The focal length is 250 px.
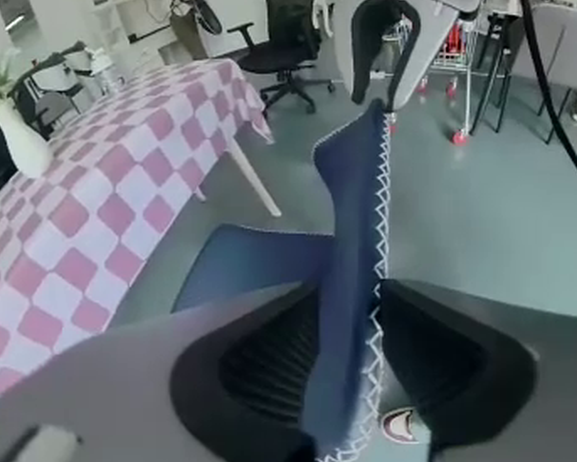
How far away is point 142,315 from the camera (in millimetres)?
1173

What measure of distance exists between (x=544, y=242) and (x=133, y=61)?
3.757 meters

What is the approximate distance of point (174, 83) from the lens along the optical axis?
664mm

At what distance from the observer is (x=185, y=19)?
2157mm

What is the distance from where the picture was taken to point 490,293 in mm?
770

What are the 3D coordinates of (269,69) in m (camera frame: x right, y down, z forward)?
(-0.166, -1.046, 1.471)

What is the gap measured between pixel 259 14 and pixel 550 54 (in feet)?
10.487

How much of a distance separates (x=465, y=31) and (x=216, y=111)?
48.40 inches

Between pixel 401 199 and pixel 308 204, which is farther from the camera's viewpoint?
pixel 308 204

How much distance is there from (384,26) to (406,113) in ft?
5.131

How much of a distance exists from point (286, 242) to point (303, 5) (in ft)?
5.711

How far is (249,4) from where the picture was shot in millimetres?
2376

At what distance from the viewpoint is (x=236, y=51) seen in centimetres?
285.1

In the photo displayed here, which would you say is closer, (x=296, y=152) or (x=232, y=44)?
(x=296, y=152)

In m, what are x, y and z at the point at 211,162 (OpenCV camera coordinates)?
(-0.233, -0.194, 0.737)

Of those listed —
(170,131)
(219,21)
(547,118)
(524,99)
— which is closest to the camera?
(170,131)

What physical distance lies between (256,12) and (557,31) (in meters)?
3.219

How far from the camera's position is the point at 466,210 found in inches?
37.78

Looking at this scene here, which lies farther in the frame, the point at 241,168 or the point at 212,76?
the point at 241,168

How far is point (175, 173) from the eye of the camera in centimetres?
63.6

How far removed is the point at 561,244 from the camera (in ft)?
2.340

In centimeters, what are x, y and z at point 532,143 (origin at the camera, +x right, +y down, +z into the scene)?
(140.7, -43.3, 98.3)

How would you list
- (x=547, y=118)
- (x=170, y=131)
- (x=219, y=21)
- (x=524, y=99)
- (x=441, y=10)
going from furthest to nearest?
(x=219, y=21), (x=524, y=99), (x=547, y=118), (x=170, y=131), (x=441, y=10)
